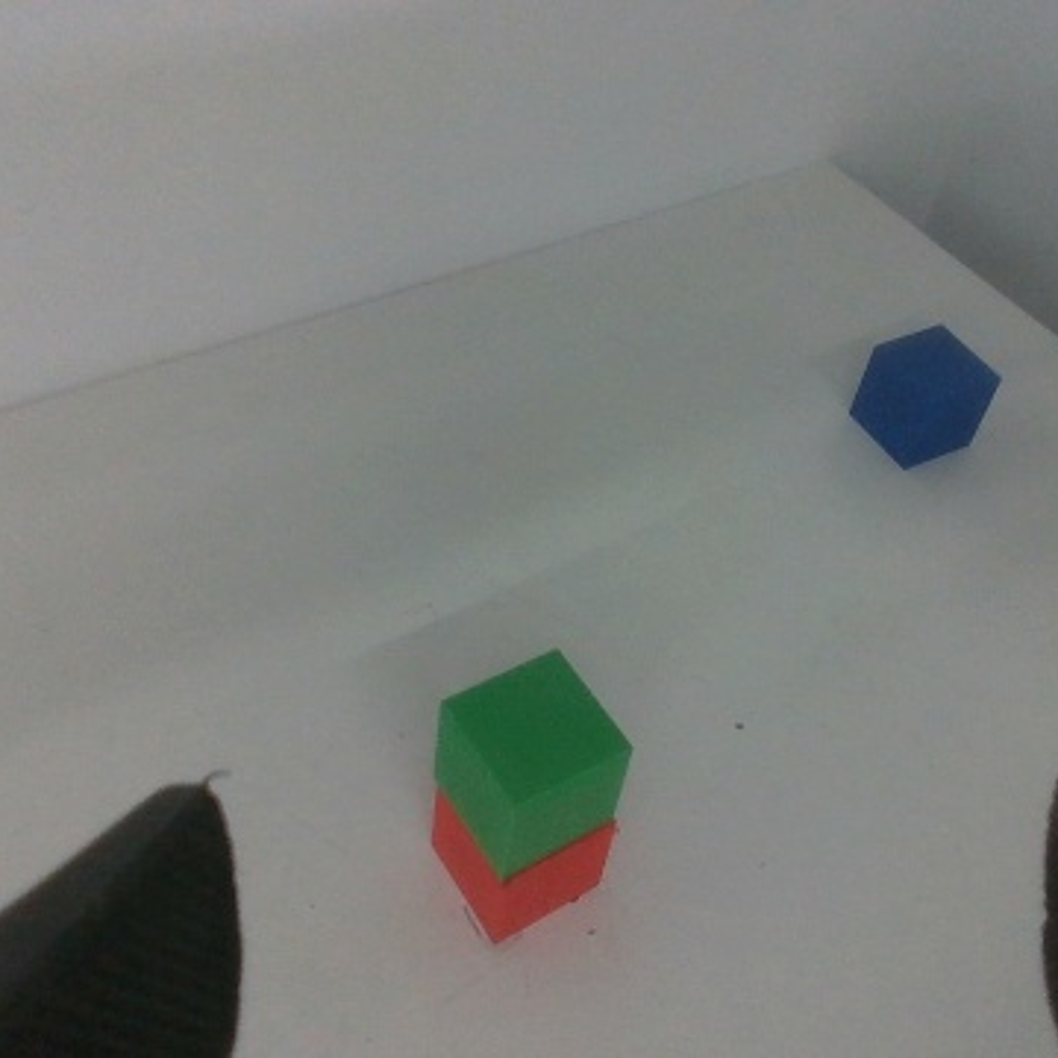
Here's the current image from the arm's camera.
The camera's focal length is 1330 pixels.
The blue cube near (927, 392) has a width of 7 centimetres.
